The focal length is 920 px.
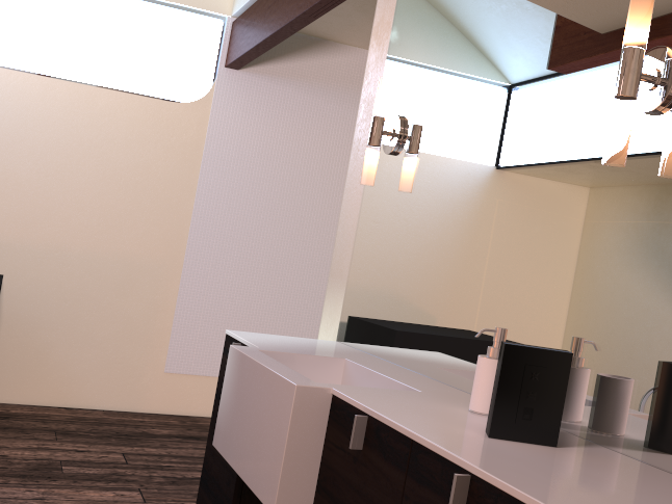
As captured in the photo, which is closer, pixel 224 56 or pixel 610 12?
pixel 610 12

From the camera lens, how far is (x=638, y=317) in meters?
1.56

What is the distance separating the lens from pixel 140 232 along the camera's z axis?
18.8ft

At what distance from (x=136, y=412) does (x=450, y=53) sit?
392cm

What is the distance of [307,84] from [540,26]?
13.3 ft

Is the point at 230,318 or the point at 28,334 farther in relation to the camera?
the point at 230,318

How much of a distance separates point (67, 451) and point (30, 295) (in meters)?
1.30

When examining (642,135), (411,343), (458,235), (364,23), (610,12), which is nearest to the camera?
(642,135)

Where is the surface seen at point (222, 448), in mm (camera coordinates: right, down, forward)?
(-286, 497, 2345)

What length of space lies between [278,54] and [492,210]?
4.08 m

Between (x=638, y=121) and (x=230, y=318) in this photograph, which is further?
(x=230, y=318)

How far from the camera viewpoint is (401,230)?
2.63m

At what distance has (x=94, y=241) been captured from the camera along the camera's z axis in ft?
18.5

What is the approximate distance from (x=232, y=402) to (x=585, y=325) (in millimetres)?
981

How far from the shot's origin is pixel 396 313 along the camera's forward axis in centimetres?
256

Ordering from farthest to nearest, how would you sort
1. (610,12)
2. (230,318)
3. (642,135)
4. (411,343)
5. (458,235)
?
1. (230,318)
2. (411,343)
3. (458,235)
4. (610,12)
5. (642,135)

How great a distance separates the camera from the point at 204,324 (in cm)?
588

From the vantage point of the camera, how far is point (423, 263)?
8.02 feet

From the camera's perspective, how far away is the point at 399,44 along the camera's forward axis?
292 centimetres

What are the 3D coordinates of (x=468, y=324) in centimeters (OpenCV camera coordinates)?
(31, 17, 215)

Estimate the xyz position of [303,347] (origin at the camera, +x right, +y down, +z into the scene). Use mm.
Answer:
(-92, 272, 2627)

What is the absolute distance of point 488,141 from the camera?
222cm

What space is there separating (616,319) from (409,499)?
496 millimetres
